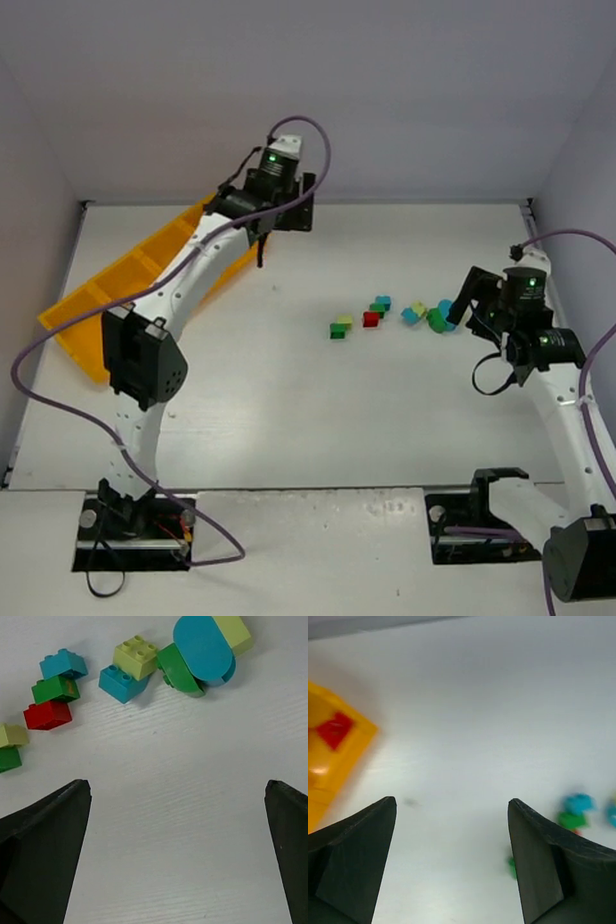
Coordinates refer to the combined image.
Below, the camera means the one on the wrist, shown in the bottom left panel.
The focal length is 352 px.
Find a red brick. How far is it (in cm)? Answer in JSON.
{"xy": [46, 714], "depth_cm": 33.1}
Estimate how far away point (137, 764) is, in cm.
33.9
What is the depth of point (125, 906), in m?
0.341
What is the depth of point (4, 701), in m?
0.380
